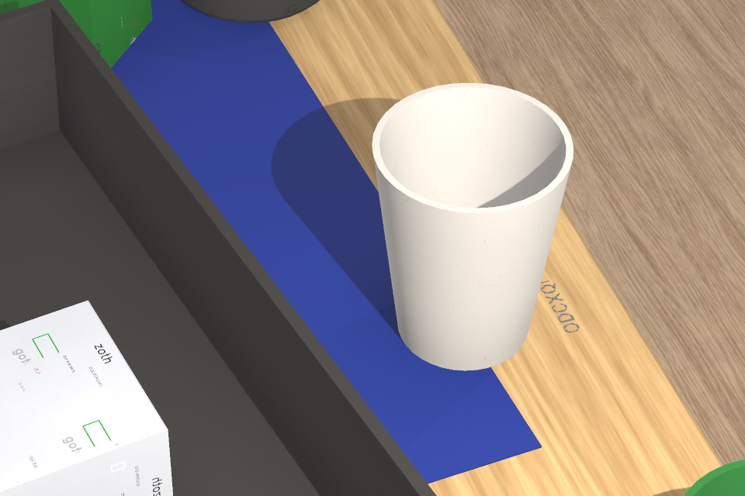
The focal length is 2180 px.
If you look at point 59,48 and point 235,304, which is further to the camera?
point 59,48

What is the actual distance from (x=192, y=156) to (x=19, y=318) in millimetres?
131

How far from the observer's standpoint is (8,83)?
0.998 m

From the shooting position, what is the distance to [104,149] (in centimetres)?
98.3

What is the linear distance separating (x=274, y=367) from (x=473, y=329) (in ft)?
0.287

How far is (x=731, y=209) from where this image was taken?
2.101 metres

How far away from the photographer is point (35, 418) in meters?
0.799

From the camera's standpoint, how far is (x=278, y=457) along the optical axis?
2.894 feet

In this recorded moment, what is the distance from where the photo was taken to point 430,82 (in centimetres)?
106.6

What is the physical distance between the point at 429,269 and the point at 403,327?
5.4 cm

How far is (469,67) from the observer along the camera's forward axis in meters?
1.076

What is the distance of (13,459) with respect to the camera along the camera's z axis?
0.785m

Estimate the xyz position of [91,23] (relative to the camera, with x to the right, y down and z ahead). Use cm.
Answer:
(-13.3, -10.7, 103.6)

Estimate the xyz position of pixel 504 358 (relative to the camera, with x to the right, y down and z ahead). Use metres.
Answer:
(0.056, 0.047, 0.926)

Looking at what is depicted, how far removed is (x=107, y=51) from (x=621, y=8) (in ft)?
4.413

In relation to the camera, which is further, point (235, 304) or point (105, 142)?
point (105, 142)

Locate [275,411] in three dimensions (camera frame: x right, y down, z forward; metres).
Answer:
(-0.039, 0.067, 0.889)

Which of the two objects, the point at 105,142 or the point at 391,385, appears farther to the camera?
the point at 105,142

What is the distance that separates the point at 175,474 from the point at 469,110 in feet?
0.635

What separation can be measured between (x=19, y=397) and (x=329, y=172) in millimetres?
253

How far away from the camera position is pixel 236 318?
894 mm
